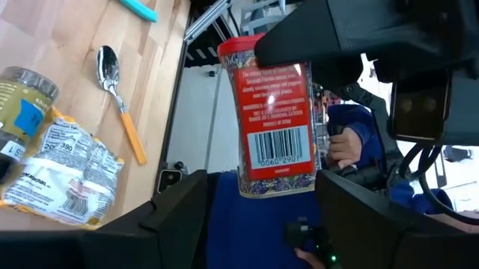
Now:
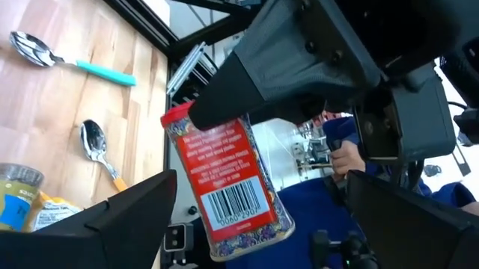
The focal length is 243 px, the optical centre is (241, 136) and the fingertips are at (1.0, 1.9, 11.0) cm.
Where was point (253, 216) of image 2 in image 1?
[293, 162]
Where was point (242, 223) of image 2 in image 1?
[281, 168]
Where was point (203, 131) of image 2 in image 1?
[264, 69]
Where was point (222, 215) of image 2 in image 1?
[264, 156]
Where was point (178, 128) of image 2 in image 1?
[239, 59]
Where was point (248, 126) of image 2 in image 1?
[309, 74]
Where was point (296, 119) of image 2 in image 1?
[332, 85]
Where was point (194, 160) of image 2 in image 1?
[249, 96]
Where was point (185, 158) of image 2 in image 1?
[240, 92]
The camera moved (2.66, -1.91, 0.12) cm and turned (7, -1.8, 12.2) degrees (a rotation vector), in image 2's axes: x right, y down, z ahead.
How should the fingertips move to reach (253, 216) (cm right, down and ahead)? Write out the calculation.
Match in image 1: (293, 162)
Lens distortion: small
With the camera's turn undone = (293, 162) rotated by (-7, 1.8, -12.2) degrees = (310, 180)
Disparity in x = 310 − 253 = 57 px
Pixels from centre = 310 − 241 = 69 px
Depth = (focal length × move right − pixels from centre × move ahead) ÷ disparity = (243 × 2.66 − 69 × 0.12) ÷ 57 = (646.38 − 8.28) ÷ 57 = 638.1 ÷ 57 = 11.2 cm
Right of the camera = (x − centre x) × depth ÷ focal length = (253 − 241) × 11.2 ÷ 243 = 0.6 cm
Down from the camera = (y − centre y) × depth ÷ focal length = (216 − 136) × 11.2 ÷ 243 = 3.7 cm
From the fingertips = (right, down, depth) − fingertips = (0.6, 3.7, 11.2) − (1.0, 1.9, 11.0) = (-0.4, 1.8, 0.2) cm
Is that point where the fingertips would close? maybe
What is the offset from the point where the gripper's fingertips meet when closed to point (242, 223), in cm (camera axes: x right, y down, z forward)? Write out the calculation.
Match in image 1: (281, 168)
Lens distortion: small
With the camera's turn undone = (281, 168) rotated by (-7, 1.8, -12.2) degrees = (299, 189)
Disparity in x = 299 − 242 = 57 px
Pixels from centre = 299 − 241 = 58 px
Depth = (focal length × move right − pixels from centre × move ahead) ÷ disparity = (243 × 2.66 − 58 × 0.12) ÷ 57 = (646.38 − 6.96) ÷ 57 = 639.42 ÷ 57 = 11.2 cm
Right of the camera = (x − centre x) × depth ÷ focal length = (242 − 241) × 11.2 ÷ 243 = 0.0 cm
Down from the camera = (y − centre y) × depth ÷ focal length = (223 − 136) × 11.2 ÷ 243 = 4.0 cm
From the fingertips = (right, down, depth) − fingertips = (0.0, 4.0, 11.2) − (1.0, 1.9, 11.0) = (-1.0, 2.1, 0.2) cm
Is that point where the fingertips would close? no
